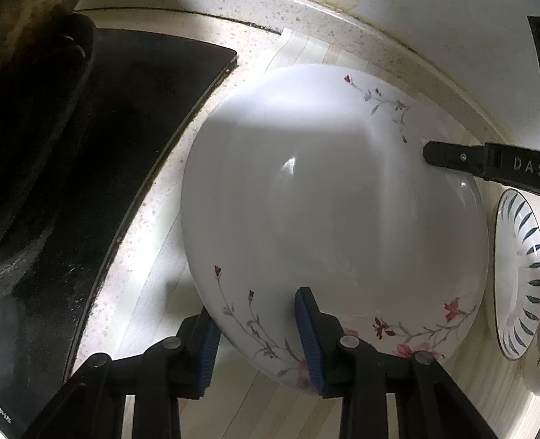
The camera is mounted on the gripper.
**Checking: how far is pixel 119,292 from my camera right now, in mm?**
About 118 mm.

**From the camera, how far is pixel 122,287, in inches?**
About 4.7 in.

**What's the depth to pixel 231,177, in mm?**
About 121 mm.

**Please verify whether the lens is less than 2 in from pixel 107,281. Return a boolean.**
False

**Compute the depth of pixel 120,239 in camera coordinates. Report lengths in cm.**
About 12.6 cm.

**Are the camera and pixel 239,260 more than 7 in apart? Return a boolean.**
False

